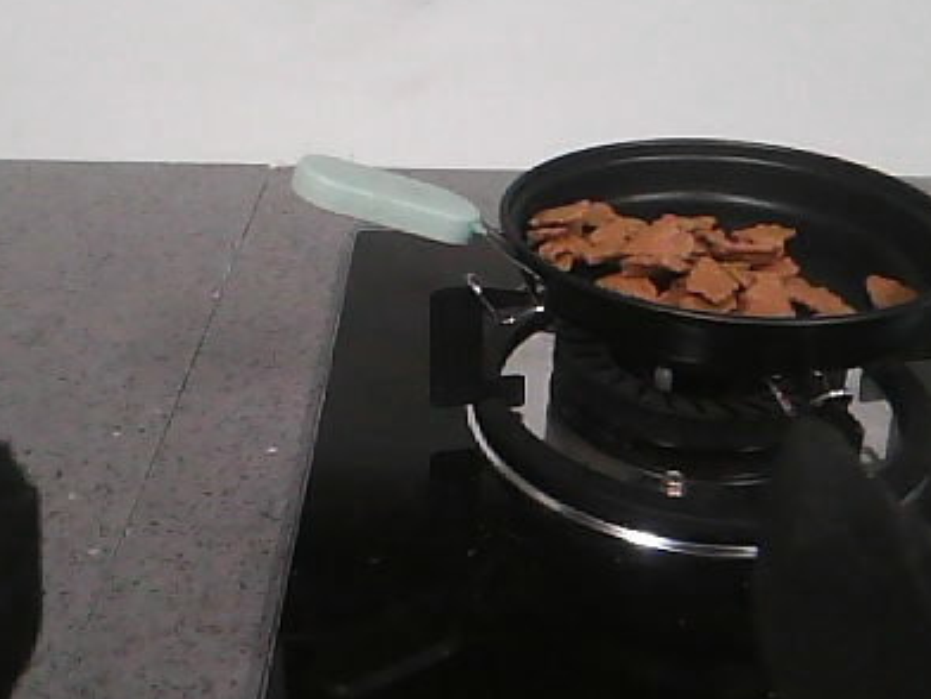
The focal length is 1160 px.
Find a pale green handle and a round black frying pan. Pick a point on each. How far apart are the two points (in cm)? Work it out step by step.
Pale green handle: pixel (416, 208), depth ~ 38.4 cm
Round black frying pan: pixel (865, 222), depth ~ 46.7 cm
Gap in the image plane ~ 17.8 cm
Depth gap = 46.7 - 38.4 = 8.3 cm
Straight-line distance = sqrt(gap in the image plane**2 + depth gap**2) = sqrt(17.8**2 + 8.3**2) = 19.6 cm
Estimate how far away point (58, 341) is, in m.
0.526
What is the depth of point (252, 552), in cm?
40.1
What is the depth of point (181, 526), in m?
0.411
